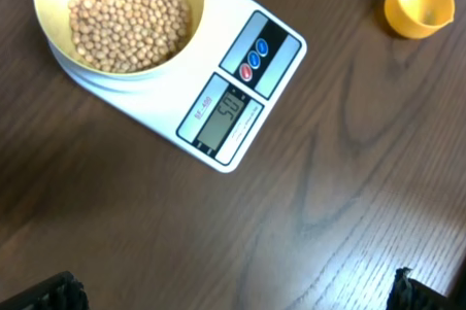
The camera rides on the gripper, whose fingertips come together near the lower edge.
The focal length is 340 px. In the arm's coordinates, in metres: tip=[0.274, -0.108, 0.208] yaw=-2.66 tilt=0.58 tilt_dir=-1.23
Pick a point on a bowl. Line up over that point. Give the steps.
Bowl: at (121, 55)
Going straight down, the gripper lands at: (216, 243)
Error right in the picture ≈ -0.080 m
Error up in the picture ≈ 0.150 m
Picture right, in the arm's axes = (cos(yaw), sin(yaw)) = (cos(-2.66), sin(-2.66)) = (-0.886, -0.463)
Picture up, in the arm's axes = (-sin(yaw), cos(yaw)) = (0.463, -0.886)
Move = error right × picture right + error up × picture up = -0.080 × (-0.886, -0.463) + 0.150 × (0.463, -0.886) = (0.140, -0.096) m
New position = tip + move = (0.274, -0.108) + (0.140, -0.096) = (0.414, -0.204) m
Length of the move = √(0.140² + (-0.096)²) = 0.170 m
Lined up to begin with (within 0.02 m)? 0.170 ≥ 0.02, so no
